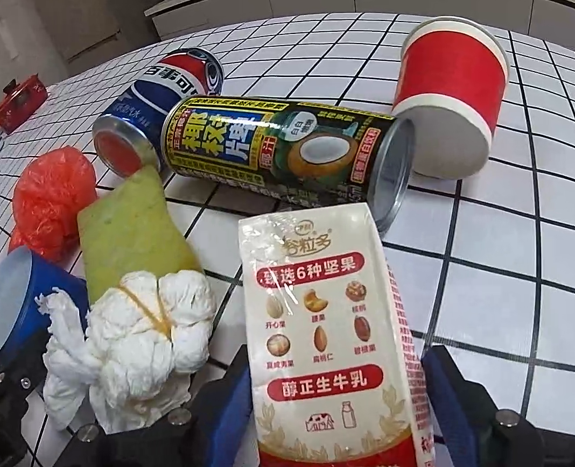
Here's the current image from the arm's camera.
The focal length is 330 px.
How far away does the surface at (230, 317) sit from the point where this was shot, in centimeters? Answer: 14.6cm.
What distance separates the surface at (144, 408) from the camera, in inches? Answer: 4.2in.
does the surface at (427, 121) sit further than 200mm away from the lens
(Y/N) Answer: N.
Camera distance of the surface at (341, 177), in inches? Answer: 4.9in.
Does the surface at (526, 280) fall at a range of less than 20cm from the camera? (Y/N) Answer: Y.
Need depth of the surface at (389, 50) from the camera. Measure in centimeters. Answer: 26.9cm.
